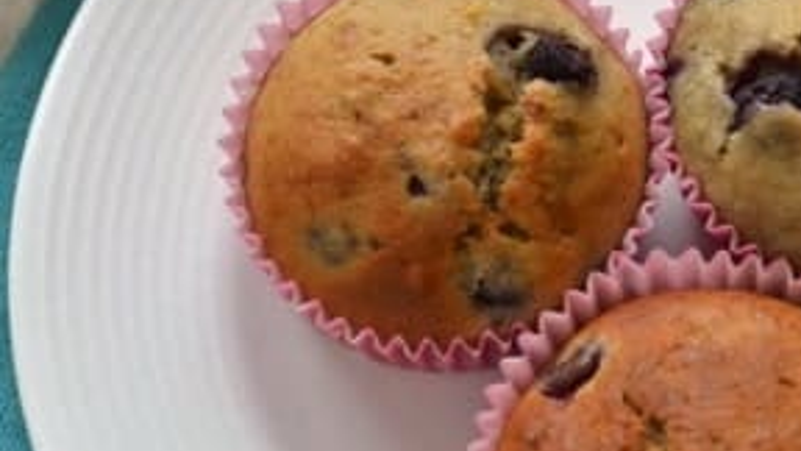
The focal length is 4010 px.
Can you tell how far the pink paper cupcake liner at pixel <654, 282> is from the camera?
~24.0in
What is the distance between the camera and the point at <465, 135>?
~23.8in
Find out if the fresh blueberry at pixel <543, 57> is farther than 10in from the camera
(yes/no)
yes
Depth to the point at <104, 418>, please.
~24.4in
Tell me how far into the scene the point at <132, 93> sits, measured from the camera.
~25.3in
What's the camera's distance to the point at <618, 229>?
~24.2in
